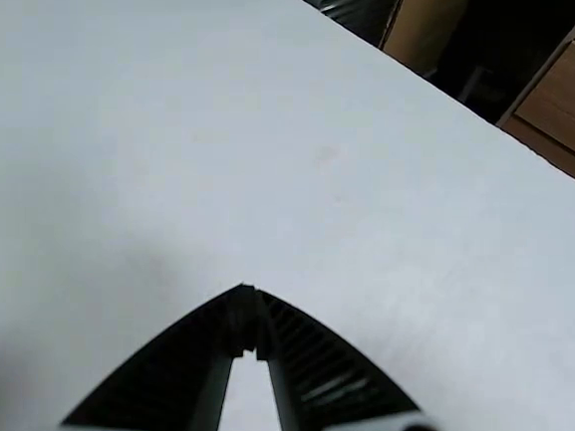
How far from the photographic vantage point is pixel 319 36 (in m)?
0.401

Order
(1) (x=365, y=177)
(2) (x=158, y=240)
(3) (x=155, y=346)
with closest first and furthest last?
1. (3) (x=155, y=346)
2. (2) (x=158, y=240)
3. (1) (x=365, y=177)

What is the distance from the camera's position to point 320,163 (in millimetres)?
295

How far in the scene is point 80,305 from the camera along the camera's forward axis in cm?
19.6

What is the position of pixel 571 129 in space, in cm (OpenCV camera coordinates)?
(61.6, -18.6, 99.5)

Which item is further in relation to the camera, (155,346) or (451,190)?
(451,190)

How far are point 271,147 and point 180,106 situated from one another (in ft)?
0.215

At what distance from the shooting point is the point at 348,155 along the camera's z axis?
0.308 meters

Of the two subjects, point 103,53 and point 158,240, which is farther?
point 103,53

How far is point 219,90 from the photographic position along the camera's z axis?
316 millimetres

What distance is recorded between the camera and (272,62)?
1.169 ft

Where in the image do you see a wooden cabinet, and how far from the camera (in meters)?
[561, 98], 0.974 meters

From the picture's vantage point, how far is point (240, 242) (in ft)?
0.785

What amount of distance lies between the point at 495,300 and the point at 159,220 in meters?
0.194

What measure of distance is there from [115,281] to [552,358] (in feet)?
0.762

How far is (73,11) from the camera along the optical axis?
1.085ft

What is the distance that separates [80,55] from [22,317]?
191 mm

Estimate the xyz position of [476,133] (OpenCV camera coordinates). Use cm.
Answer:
(15.2, -6.6, 36.8)
